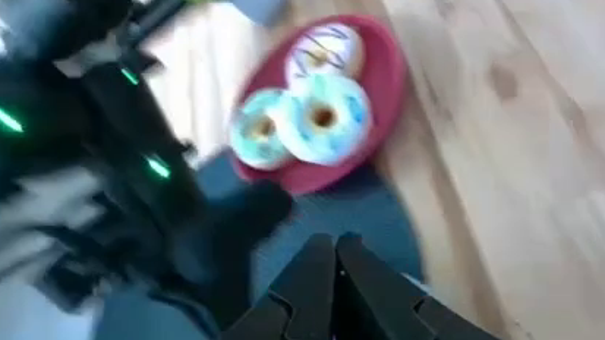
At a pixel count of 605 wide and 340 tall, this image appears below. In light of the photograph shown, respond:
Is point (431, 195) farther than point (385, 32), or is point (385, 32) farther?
point (385, 32)

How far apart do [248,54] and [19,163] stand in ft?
1.336

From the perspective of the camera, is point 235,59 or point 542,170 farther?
point 235,59

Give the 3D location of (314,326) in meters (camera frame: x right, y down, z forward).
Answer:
(0.002, 0.021, 0.064)

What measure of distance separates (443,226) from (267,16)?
367mm

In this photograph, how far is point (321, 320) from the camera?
0.066 meters

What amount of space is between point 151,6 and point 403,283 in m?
0.816

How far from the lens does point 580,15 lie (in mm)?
365

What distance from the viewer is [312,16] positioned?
0.558 m

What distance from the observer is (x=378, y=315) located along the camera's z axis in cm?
6.8

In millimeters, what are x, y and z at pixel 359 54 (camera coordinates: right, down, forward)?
(55, -110, 458)

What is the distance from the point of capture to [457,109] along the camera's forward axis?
1.302ft

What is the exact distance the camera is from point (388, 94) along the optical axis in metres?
0.426

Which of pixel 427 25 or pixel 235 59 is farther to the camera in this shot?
pixel 235 59

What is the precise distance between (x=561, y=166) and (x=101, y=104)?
0.995 ft

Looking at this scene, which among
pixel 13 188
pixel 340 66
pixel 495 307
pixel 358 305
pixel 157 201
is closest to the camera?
pixel 358 305

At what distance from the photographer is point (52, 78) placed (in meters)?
0.256

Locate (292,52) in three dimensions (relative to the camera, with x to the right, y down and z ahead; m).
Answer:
(-0.011, -0.125, 0.505)

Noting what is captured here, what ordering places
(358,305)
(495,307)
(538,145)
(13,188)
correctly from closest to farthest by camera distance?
(358,305) → (13,188) → (495,307) → (538,145)

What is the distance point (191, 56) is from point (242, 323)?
0.669 metres

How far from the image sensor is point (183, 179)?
290mm

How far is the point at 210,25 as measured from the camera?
2.259ft

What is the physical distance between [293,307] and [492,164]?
0.326 meters
